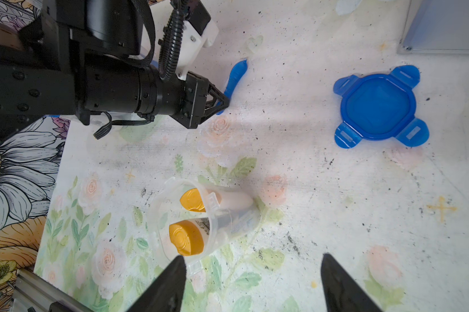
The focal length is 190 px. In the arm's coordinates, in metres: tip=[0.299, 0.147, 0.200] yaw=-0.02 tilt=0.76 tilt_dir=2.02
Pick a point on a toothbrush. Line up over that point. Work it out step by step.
Toothbrush: at (236, 75)
Going straight down, the gripper lands at: (306, 219)
Error right in the image ≈ -0.116 m
Error up in the image ≈ 0.239 m
Image right, in the arm's axes = (cos(yaw), sin(yaw)) = (cos(-0.02), sin(-0.02)) = (1.000, -0.020)
Image up, in the arm's axes = (-sin(yaw), cos(yaw)) = (0.020, 1.000)
Move = error right × image right + error up × image up = -0.116 × (1.000, -0.020) + 0.239 × (0.020, 1.000) = (-0.111, 0.241) m
Goal = tip + move = (0.299, 0.147) + (-0.111, 0.241) = (0.188, 0.388) m
Distance to move = √((-0.111)² + 0.241²) = 0.265 m
Lined up before the move (within 0.02 m)? 0.265 ≥ 0.02, so no
